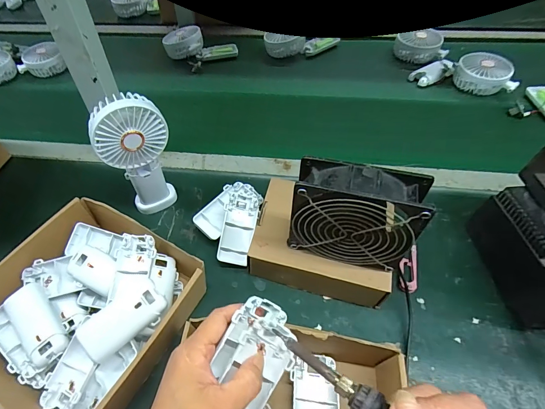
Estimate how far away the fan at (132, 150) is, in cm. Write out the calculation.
Edges: (101, 101), (176, 200)
Physical size ≈ 16.5 cm
Apparent size = √((176 - 101)² + (200 - 101)²) = 124 px
Focal length ≈ 330 px
Depth = focal length × physical size / apparent size = 330 × 16.5 / 124 = 43.9 cm
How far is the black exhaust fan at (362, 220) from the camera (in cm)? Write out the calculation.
Edges: (293, 191), (435, 213)
Physical size ≈ 15.0 cm
Apparent size = √((435 - 293)² + (213 - 191)²) = 144 px
Depth = focal length × physical size / apparent size = 330 × 15.0 / 144 = 34.4 cm
